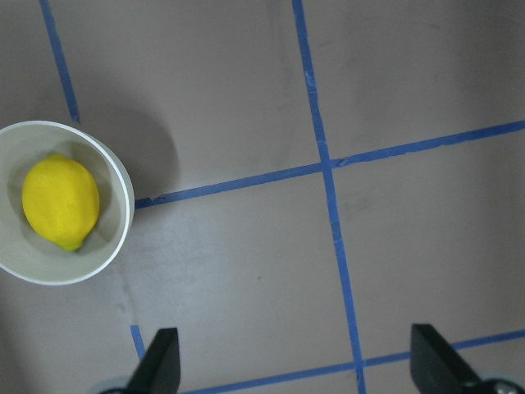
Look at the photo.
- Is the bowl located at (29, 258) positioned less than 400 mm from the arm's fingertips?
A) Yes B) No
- A)
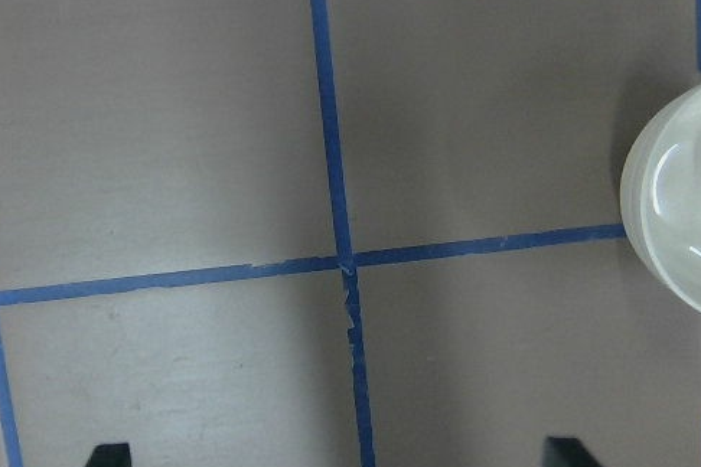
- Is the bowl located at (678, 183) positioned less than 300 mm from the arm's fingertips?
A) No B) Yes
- A)
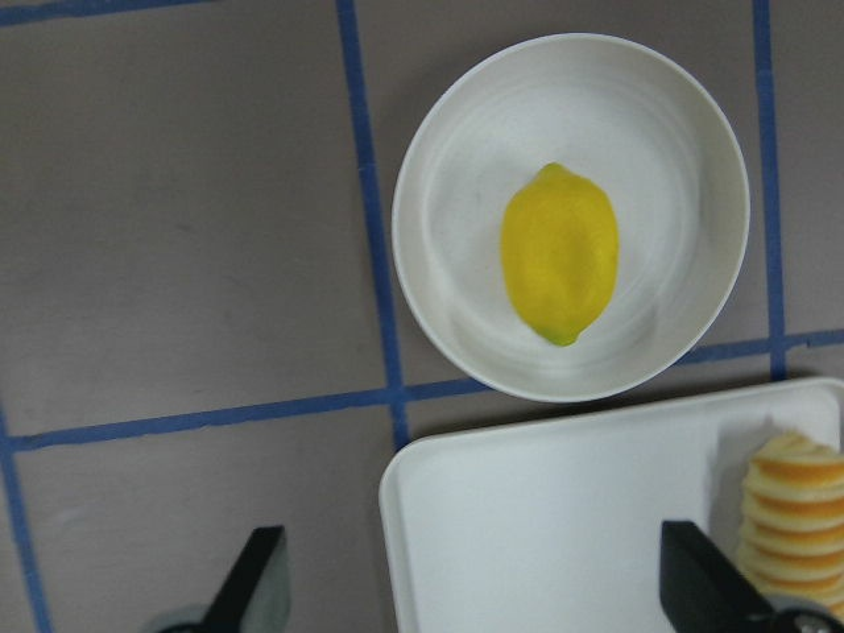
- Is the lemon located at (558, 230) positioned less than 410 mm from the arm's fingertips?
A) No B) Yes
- B)
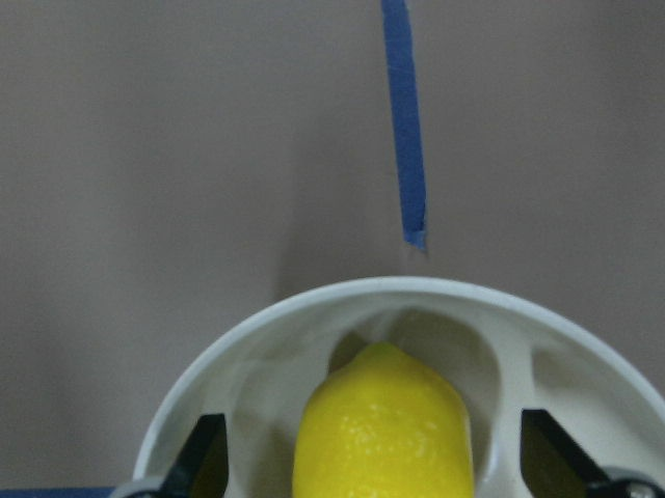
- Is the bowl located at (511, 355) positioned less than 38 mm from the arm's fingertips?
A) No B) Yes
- A)
